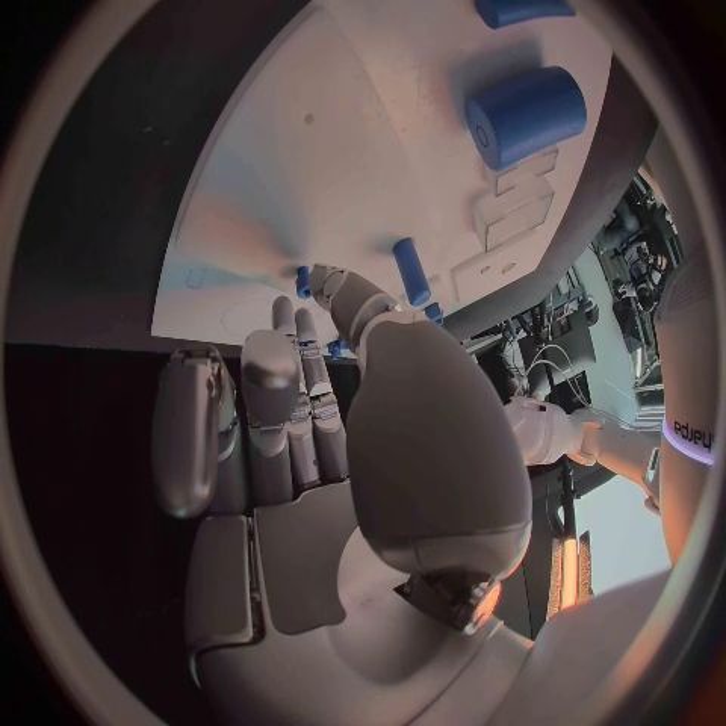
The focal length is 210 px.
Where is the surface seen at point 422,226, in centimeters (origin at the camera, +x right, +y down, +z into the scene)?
(5.1, -8.5, 14.1)

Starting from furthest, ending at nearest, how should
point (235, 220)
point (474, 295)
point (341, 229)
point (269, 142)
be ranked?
point (474, 295) → point (341, 229) → point (235, 220) → point (269, 142)

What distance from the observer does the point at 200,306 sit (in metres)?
0.137

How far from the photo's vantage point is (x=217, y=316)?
0.158m

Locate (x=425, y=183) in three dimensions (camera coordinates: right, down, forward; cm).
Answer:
(4.3, -9.1, 10.7)

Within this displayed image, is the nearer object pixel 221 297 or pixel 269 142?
pixel 269 142

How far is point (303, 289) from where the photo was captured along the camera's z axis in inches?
4.90

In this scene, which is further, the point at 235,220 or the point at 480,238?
the point at 480,238

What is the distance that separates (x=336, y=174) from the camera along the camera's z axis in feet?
0.296

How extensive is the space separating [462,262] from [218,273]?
23.3cm

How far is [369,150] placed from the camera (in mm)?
82

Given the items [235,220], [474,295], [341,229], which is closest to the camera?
[235,220]

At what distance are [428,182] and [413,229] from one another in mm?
37

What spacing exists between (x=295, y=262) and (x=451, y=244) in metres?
0.140

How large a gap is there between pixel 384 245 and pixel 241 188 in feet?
0.357

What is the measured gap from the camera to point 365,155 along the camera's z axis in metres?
0.084

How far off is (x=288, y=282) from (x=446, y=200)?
13.2 cm

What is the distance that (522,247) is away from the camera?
7.34 inches

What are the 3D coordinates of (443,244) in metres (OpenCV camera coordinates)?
(0.080, -0.087, 0.166)

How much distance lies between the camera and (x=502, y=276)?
24.9 centimetres

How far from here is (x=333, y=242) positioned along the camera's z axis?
134 mm

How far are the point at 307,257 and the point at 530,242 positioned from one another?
10.23 inches
